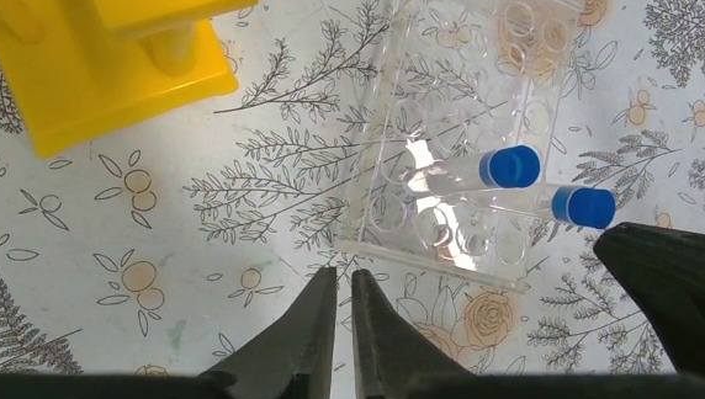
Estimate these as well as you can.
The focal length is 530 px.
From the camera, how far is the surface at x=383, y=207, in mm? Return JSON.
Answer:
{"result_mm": 236}
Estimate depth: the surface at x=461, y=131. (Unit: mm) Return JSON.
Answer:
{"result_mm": 251}
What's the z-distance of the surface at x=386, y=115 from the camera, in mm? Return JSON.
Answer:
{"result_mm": 238}
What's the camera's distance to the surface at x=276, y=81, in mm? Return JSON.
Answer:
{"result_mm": 224}
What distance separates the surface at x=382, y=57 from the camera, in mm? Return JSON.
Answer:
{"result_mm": 240}
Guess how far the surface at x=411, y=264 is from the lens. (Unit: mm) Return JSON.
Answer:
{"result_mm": 240}
